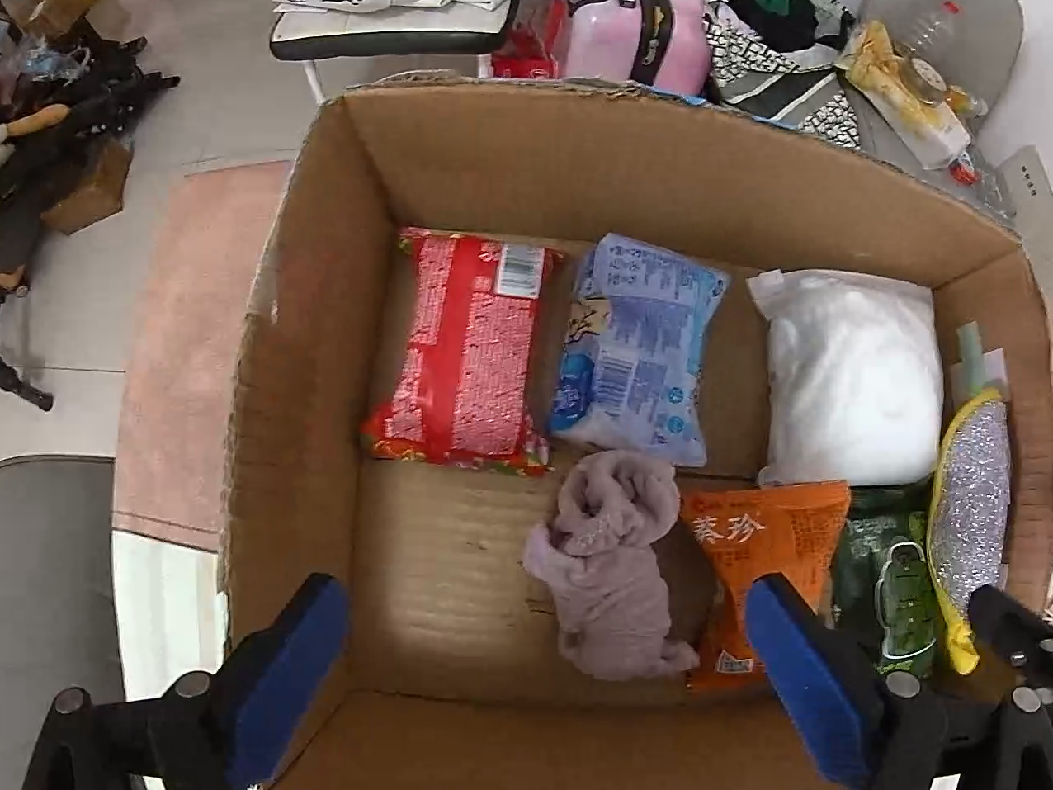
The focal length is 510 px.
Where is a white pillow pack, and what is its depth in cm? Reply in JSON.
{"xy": [855, 373], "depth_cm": 19.0}
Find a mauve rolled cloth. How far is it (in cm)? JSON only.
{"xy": [611, 563], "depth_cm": 18.1}
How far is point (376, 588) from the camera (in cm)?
22.3
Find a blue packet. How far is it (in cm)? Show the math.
Location: (636, 348)
Opposite edges: (568, 334), (702, 361)
Apparent size = sqrt((702 - 568)^2 + (361 - 334)^2) = 137 px
Physical size: about 6.1 cm
Distance from the camera = focal length * physical size / apparent size = 510 * 6.1 / 137 = 22.7 cm
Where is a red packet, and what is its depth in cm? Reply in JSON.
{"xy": [466, 348], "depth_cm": 20.2}
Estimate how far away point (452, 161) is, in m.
0.183
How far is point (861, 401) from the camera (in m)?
0.190
